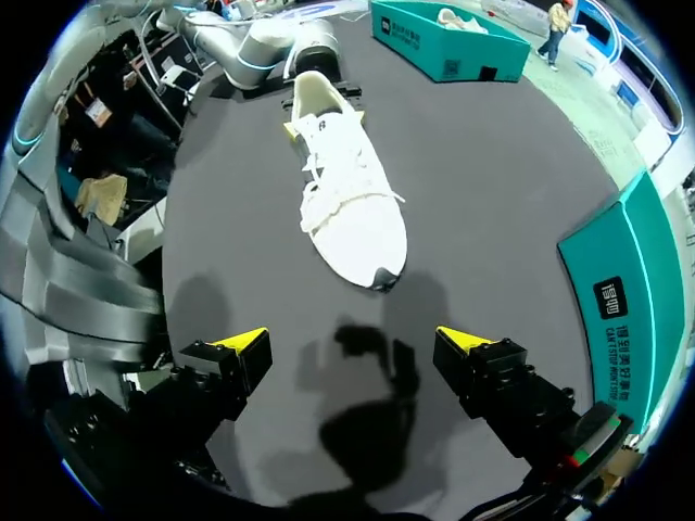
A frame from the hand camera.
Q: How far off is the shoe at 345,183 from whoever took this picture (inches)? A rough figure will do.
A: 9in.
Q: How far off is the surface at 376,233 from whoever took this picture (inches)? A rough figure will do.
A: 9in.
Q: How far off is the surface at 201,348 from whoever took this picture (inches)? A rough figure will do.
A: 3in.
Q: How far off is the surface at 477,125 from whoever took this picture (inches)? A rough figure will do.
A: 13in.
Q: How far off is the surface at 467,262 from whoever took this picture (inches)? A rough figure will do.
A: 10in.
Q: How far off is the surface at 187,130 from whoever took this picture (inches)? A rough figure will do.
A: 17in.
